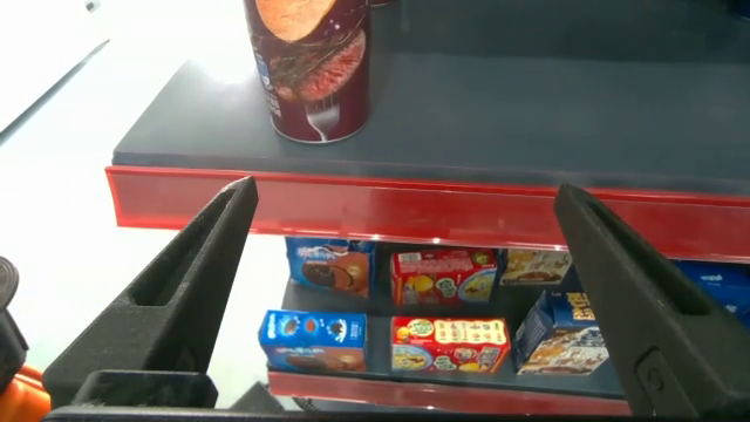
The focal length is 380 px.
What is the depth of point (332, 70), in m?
0.20
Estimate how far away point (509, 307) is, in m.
0.58
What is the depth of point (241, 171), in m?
0.23
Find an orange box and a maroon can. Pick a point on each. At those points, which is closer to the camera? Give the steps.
Orange box: at (436, 344), depth ≈ 47.2 cm
Maroon can: at (308, 33), depth ≈ 18.8 cm
Comparison: 18.8 < 47.2
Answer: maroon can
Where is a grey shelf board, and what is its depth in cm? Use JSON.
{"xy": [545, 93], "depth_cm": 26.8}
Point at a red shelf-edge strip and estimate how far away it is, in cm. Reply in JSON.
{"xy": [417, 211], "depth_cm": 22.7}
